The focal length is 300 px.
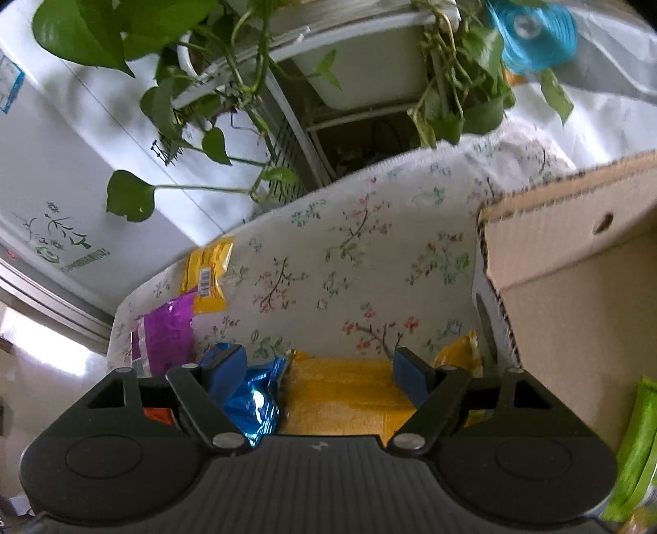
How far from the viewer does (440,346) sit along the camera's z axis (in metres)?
0.181

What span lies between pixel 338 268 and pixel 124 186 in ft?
0.591

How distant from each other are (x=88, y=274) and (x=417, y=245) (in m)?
0.521

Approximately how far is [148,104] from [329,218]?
8.56 inches

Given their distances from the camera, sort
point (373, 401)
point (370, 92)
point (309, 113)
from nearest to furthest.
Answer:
point (373, 401), point (370, 92), point (309, 113)

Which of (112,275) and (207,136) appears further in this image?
(112,275)

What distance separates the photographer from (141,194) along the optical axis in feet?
0.600

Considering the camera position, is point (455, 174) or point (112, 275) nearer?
point (455, 174)

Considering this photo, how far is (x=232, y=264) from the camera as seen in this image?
0.305m

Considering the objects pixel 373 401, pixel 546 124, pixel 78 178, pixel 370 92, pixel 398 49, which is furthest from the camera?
pixel 370 92

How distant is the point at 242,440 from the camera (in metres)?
0.056

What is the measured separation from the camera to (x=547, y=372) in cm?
13.2

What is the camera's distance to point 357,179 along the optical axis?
29.4 cm

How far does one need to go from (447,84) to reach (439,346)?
0.656 ft

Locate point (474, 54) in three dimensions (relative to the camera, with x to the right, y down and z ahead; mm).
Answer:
(100, -146, 137)

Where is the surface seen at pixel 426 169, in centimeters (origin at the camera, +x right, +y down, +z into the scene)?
(10.3, -10.7, 26.7)

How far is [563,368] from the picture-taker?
12.8 centimetres

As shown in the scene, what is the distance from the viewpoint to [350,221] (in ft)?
0.888

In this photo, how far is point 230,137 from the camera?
1.242 feet

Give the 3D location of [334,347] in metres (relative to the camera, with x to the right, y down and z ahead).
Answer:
(0.011, 0.047, 0.211)

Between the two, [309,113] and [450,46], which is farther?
[309,113]

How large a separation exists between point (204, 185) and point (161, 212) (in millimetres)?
74

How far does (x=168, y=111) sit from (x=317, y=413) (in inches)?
8.59
